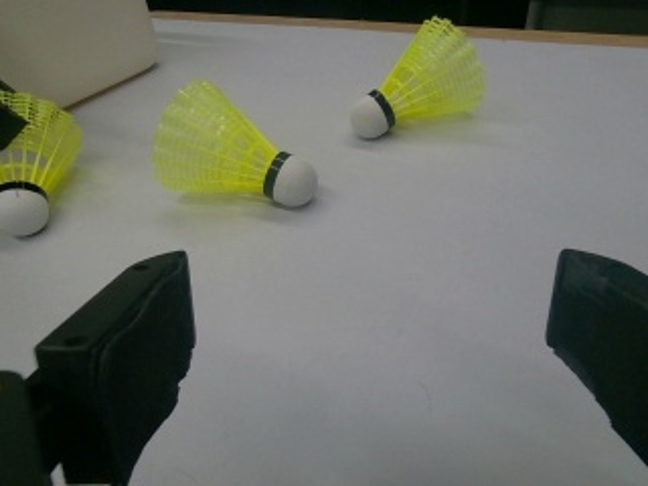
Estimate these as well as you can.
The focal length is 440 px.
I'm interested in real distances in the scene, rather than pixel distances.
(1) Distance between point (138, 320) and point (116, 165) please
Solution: 265 millimetres
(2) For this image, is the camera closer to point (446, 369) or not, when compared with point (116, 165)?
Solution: yes
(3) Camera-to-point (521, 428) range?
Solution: 138 millimetres
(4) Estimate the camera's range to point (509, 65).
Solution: 362 millimetres
